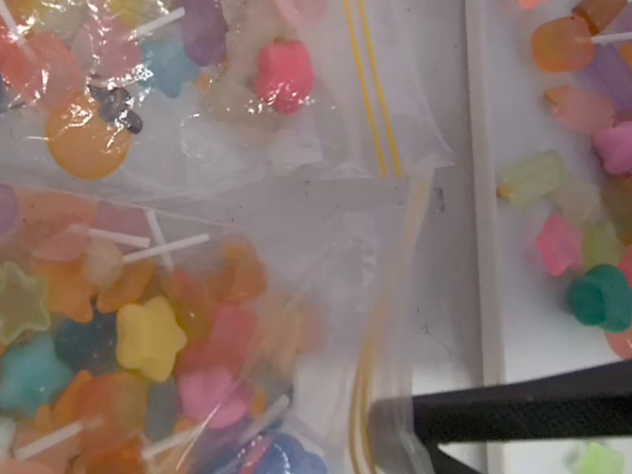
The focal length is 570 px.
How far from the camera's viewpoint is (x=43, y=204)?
16.0 cm

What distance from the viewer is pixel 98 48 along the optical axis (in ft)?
0.568

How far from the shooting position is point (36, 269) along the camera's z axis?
155 millimetres

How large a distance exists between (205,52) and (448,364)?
140mm

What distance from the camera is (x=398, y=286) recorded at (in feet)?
0.759

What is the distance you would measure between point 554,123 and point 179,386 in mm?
189

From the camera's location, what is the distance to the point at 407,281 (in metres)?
0.234

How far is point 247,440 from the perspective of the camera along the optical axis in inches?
7.17

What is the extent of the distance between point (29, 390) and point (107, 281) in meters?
0.037

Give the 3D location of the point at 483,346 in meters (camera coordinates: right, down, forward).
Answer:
(0.058, 0.037, 0.246)

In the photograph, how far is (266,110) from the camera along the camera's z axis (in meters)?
0.205

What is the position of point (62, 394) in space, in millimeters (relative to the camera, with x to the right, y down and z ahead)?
(-72, 42, 154)

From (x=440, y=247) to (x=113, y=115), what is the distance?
13.3 cm

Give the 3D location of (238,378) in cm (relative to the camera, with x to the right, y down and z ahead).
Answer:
(-2.5, 4.1, 18.3)

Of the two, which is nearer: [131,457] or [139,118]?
[131,457]

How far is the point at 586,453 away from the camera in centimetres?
26.1

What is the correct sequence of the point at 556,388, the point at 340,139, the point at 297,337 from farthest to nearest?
the point at 340,139, the point at 297,337, the point at 556,388

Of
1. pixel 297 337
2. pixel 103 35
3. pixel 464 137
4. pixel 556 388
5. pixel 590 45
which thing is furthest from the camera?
pixel 590 45

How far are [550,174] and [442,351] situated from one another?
0.271ft

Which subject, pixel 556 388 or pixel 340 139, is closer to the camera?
pixel 556 388

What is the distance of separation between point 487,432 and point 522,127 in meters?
0.148

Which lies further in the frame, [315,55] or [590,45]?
[590,45]

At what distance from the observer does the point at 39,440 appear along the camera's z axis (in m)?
0.150
